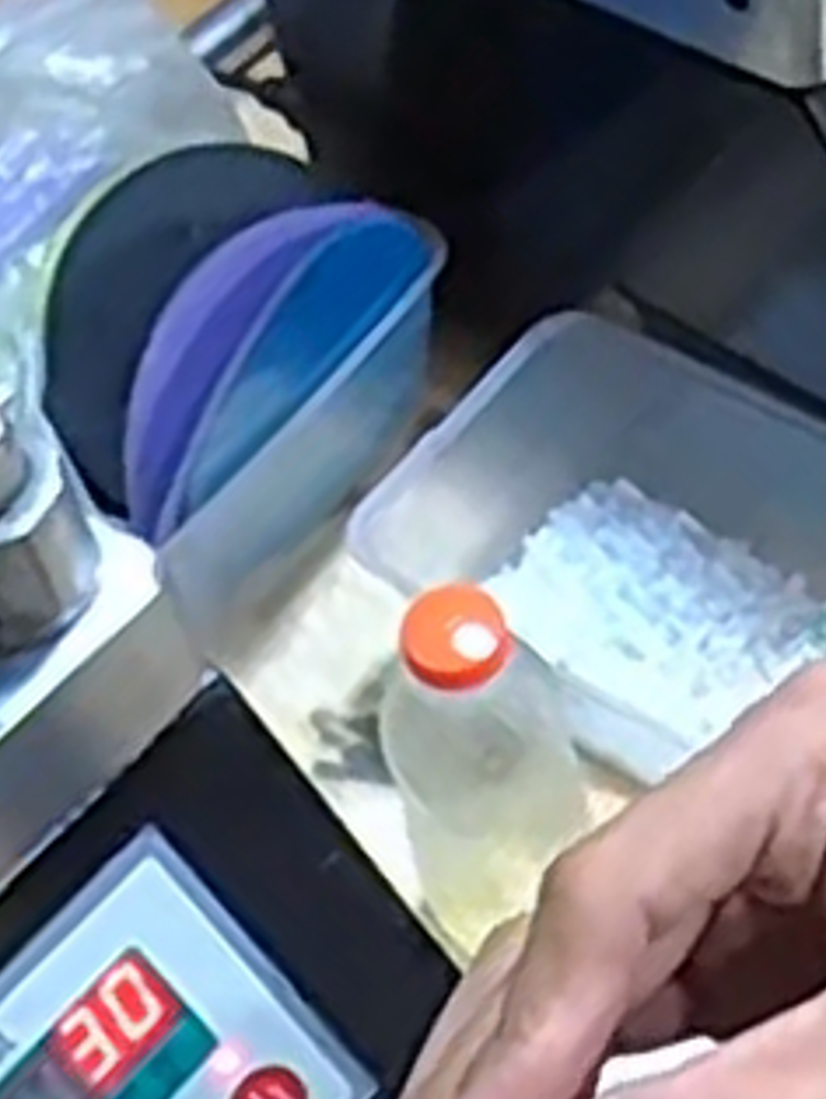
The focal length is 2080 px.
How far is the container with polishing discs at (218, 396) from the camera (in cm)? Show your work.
Opposite edges: (430, 229), (156, 564)
Actual span ~ 13.9 cm
Apparent span = sqrt((430 - 156)**2 + (564 - 229)**2) = 433 px
Depth = focal length * actual span / apparent span = 2080 * 13.9 / 433 = 66.8 cm
